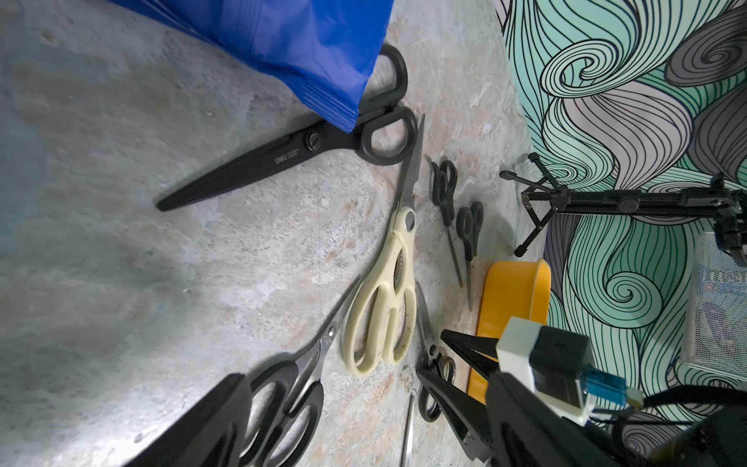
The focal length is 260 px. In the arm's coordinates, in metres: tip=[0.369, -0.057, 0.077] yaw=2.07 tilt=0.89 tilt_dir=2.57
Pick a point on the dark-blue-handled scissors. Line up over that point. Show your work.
Dark-blue-handled scissors: at (294, 376)
Going straight down, the gripper lands at: (274, 330)
Gap right in the picture: about 0.009 m
Gap up in the picture: about -0.028 m
Picture right, in the arm's axes = (cos(yaw), sin(yaw)) = (cos(2.07), sin(2.07)) = (-0.479, 0.878)
Picture up, in the arm's axes = (-sin(yaw), cos(yaw)) = (-0.878, -0.479)
Move = gap right * picture right + gap up * picture up = 0.009 * (-0.479, 0.878) + (-0.028) * (-0.878, -0.479) = (0.020, 0.021) m
Goal = tip + move = (0.369, -0.057) + (0.020, 0.021) = (0.389, -0.036) m
Distance to move = sqrt(0.020^2 + 0.021^2) = 0.029 m
Already lined up (within 0.02 m)? 0.029 >= 0.02, so no
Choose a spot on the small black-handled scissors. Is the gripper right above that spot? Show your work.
Small black-handled scissors: at (294, 148)
Going straight down, the gripper lands at: (274, 330)
Gap right in the picture: about 0.009 m
Gap up in the picture: about 0.090 m
Picture right, in the arm's axes = (cos(yaw), sin(yaw)) = (cos(2.07), sin(2.07)) = (-0.479, 0.878)
Picture up, in the arm's axes = (-sin(yaw), cos(yaw)) = (-0.878, -0.479)
Move = gap right * picture right + gap up * picture up = 0.009 * (-0.479, 0.878) + 0.090 * (-0.878, -0.479) = (-0.083, -0.035) m
Goal = tip + move = (0.369, -0.057) + (-0.083, -0.035) = (0.286, -0.092) m
Distance to move = sqrt((-0.083)^2 + (-0.035)^2) = 0.090 m
Lined up (within 0.02 m)? 0.090 >= 0.02, so no
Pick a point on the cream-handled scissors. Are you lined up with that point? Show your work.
Cream-handled scissors: at (390, 278)
Going straight down, the gripper lands at: (274, 330)
Gap right in the picture: about 0.087 m
Gap up in the picture: about 0.013 m
Picture right, in the arm's axes = (cos(yaw), sin(yaw)) = (cos(2.07), sin(2.07)) = (-0.479, 0.878)
Picture up, in the arm's axes = (-sin(yaw), cos(yaw)) = (-0.878, -0.479)
Move = gap right * picture right + gap up * picture up = 0.087 * (-0.479, 0.878) + 0.013 * (-0.878, -0.479) = (-0.053, 0.070) m
Goal = tip + move = (0.369, -0.057) + (-0.053, 0.070) = (0.316, 0.013) m
Distance to move = sqrt((-0.053)^2 + 0.070^2) = 0.088 m
Lined up (within 0.02 m)? 0.088 >= 0.02, so no
